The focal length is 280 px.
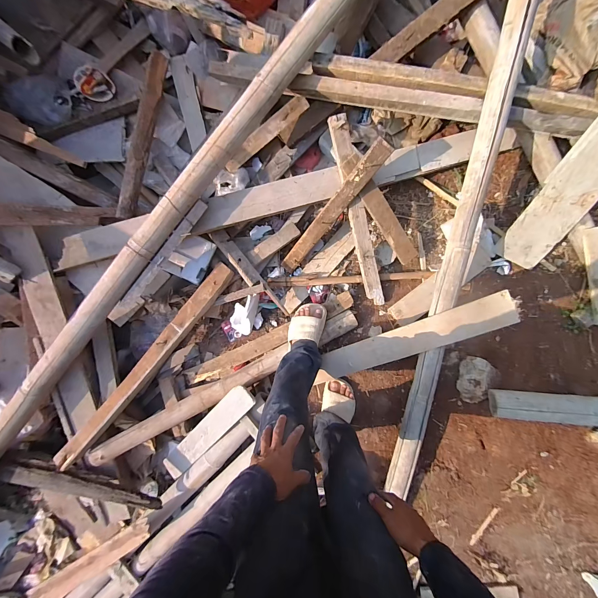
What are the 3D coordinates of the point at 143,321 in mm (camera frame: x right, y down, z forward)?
(-655, 96, 1189)

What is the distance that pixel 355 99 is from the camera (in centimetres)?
93.8

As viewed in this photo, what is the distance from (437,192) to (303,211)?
0.552 metres

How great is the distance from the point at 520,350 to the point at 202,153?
132.0 cm

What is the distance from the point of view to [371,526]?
540 mm

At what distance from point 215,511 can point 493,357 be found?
3.615 ft

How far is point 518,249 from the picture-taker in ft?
3.425

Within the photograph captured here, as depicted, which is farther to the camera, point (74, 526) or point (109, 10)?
point (74, 526)

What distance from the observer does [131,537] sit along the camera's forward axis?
1143 millimetres

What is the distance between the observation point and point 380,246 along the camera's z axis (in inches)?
45.58

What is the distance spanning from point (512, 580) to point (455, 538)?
0.237 metres

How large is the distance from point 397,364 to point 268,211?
0.769 meters

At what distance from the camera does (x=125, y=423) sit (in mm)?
1179

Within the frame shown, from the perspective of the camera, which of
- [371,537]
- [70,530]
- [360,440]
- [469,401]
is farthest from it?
[70,530]

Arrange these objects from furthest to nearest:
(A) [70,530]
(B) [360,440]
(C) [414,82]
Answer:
(A) [70,530], (B) [360,440], (C) [414,82]

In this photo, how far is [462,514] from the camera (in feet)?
3.369

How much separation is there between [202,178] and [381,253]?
2.342 feet

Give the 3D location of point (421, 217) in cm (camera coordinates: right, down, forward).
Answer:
(50.4, -33.4, 116.0)

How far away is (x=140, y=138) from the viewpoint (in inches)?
39.37

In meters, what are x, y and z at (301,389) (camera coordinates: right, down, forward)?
(0.009, 0.276, 0.866)

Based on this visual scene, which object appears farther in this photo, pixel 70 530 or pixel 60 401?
pixel 70 530

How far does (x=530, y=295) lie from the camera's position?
109.6 cm

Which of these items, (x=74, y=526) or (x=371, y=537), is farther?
(x=74, y=526)
